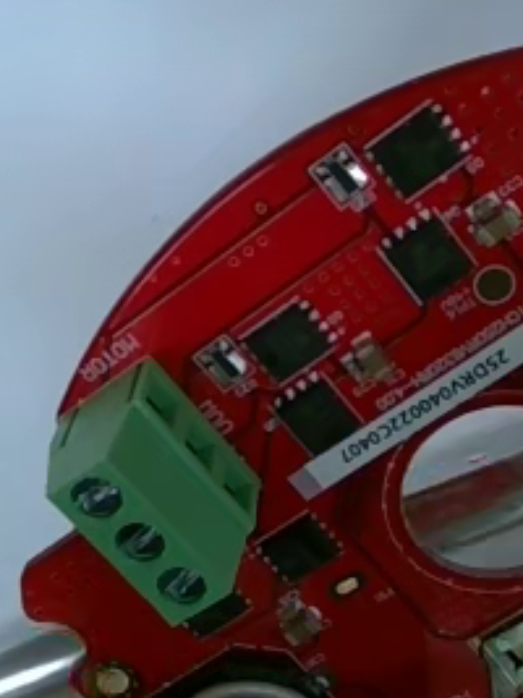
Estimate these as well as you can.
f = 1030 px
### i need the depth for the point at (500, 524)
19.0 cm.

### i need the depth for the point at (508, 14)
14.1 cm.

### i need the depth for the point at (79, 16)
12.8 cm.

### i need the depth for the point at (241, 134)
14.3 cm.

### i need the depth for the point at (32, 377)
15.9 cm.

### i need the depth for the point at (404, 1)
13.6 cm.

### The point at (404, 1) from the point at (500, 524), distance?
9.8 cm.

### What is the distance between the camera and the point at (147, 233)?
14.9 cm.

